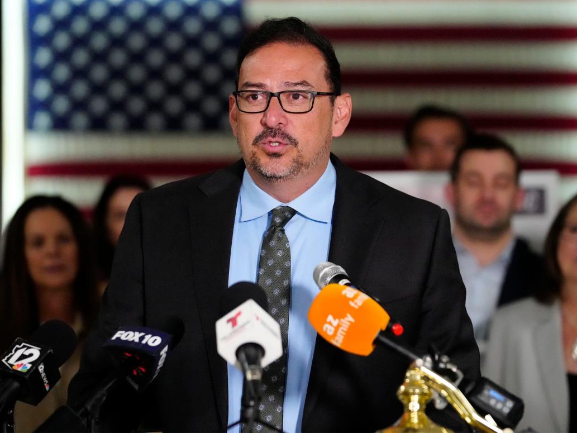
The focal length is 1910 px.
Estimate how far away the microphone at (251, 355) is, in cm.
314.1
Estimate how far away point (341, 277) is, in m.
3.643
